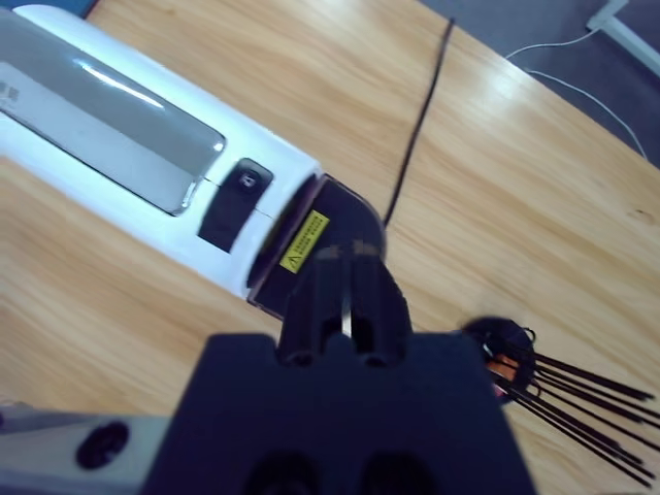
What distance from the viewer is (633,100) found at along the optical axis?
1.250m

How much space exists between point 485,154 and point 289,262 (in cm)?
32.5

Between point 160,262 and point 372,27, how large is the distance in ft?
1.311

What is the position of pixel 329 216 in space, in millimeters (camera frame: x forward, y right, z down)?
(213, -6, -32)

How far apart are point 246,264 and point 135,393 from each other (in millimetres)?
311

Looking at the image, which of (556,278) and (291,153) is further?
(556,278)

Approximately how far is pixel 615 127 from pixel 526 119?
128.5 centimetres

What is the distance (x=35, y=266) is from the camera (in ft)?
1.157

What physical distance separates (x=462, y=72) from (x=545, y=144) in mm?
145

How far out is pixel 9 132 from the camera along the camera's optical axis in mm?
158

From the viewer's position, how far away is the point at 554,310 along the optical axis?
1.313ft

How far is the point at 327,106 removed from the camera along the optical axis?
1.267 feet

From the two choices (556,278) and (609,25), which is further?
(609,25)

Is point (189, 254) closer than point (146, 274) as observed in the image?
Yes

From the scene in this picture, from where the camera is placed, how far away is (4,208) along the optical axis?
0.351 meters

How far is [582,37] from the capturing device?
4.084ft

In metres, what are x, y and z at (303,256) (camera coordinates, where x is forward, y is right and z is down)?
(0.210, -0.024, -0.004)

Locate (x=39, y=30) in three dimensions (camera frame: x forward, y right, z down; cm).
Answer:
(15.7, -16.5, -12.8)

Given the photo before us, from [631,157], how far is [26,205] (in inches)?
30.80

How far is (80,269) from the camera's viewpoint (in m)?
0.357

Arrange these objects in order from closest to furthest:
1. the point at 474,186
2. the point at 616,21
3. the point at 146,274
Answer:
the point at 146,274 → the point at 474,186 → the point at 616,21

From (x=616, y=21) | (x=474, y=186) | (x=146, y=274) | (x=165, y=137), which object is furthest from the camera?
(x=616, y=21)

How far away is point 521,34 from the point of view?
1227mm
